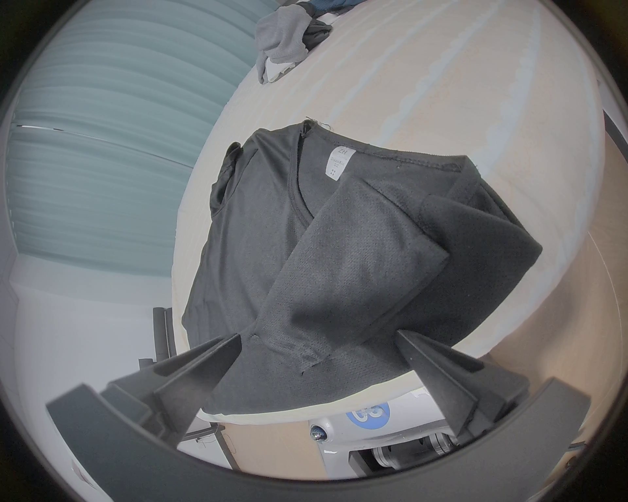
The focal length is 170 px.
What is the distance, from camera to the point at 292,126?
0.614 ft

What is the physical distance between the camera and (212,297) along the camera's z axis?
10.79 inches

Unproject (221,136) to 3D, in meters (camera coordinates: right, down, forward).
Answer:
(-0.358, -0.448, 0.531)

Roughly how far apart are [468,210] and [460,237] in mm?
15

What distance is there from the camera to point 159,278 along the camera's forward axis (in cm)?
194.5

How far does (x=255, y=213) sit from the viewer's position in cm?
21.4

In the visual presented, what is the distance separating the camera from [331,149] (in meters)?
0.146

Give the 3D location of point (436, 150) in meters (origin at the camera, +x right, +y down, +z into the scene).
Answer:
(0.082, -0.068, 0.087)

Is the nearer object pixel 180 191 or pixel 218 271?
pixel 218 271

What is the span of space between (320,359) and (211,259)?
0.281 meters

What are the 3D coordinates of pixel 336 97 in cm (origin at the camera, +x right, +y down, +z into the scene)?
(2.7, -18.1, 15.6)

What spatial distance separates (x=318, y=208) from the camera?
0.475 ft

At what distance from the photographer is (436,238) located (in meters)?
0.079

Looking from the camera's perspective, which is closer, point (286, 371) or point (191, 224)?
point (286, 371)

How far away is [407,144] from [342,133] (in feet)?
0.226

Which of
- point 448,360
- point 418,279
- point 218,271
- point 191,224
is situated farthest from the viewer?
point 191,224

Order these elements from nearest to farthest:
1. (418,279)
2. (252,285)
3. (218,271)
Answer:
(418,279)
(252,285)
(218,271)

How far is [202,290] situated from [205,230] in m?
0.164

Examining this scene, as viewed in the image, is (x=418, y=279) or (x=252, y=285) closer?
(x=418, y=279)

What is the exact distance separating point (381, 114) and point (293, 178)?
10.6cm

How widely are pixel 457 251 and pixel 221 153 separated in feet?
1.970

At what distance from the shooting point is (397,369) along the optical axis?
0.266ft

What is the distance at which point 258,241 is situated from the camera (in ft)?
0.645
